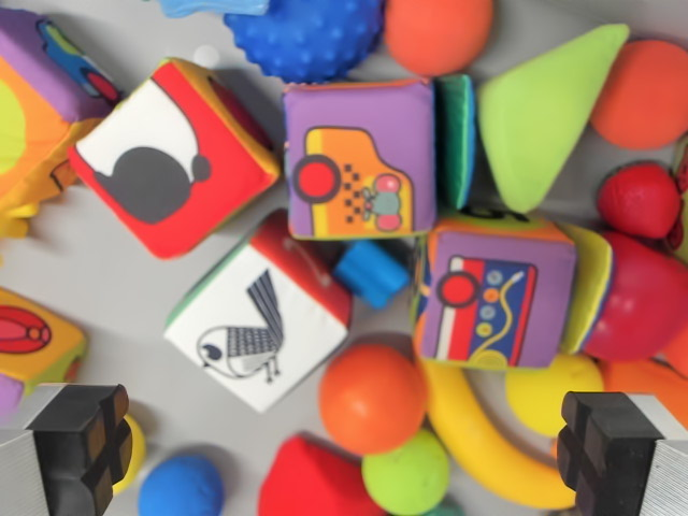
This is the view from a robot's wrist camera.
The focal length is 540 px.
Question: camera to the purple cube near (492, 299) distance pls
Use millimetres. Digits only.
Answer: 300

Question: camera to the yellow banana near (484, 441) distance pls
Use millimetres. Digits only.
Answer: 379

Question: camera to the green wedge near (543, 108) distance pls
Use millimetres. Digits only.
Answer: 270

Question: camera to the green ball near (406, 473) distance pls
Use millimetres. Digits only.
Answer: 367

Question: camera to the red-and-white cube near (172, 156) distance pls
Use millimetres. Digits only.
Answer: 279

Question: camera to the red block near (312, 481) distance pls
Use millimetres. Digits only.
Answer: 394

